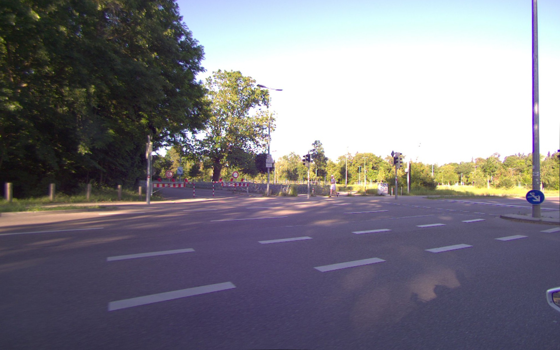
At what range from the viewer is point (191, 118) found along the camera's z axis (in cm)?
2601

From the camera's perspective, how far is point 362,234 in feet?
24.9

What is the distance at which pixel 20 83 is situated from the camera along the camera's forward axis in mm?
12731

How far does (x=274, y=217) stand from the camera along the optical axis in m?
10.2

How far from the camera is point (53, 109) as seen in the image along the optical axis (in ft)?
47.4

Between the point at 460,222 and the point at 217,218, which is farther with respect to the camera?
the point at 460,222

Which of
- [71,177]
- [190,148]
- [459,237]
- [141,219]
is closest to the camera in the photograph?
[459,237]

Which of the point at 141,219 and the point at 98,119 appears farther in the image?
the point at 98,119

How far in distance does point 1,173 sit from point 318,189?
24026mm

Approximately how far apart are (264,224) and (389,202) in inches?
453

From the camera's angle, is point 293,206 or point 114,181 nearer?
point 293,206

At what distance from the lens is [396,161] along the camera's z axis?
22.2m

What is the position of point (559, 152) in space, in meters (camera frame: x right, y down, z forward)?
(13.64, -1.19, 14.10)

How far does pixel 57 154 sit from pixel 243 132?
140ft

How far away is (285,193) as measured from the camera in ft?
79.9

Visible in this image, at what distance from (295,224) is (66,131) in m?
15.3

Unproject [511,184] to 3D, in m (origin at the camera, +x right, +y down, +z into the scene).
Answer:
(39.84, 1.25, 49.93)

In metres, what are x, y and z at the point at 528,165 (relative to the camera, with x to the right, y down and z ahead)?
(51.03, -2.25, 59.61)

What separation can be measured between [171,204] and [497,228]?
13157 millimetres

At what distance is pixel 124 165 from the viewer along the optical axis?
2046cm

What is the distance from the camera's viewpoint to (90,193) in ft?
51.4

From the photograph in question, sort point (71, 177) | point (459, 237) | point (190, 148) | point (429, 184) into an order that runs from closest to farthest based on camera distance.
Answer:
point (459, 237) → point (71, 177) → point (429, 184) → point (190, 148)

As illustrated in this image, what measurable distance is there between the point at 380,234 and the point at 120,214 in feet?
27.7
